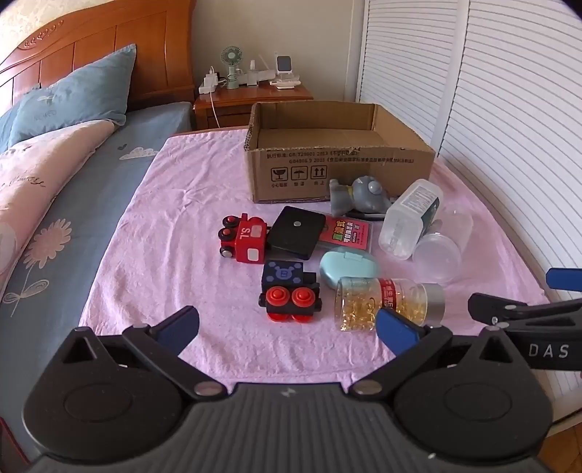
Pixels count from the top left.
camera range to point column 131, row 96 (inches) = 37.6
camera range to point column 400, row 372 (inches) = 2.5
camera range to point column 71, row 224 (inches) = 17.6
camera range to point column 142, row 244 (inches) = 11.8
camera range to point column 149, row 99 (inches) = 38.6
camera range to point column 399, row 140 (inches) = 16.2
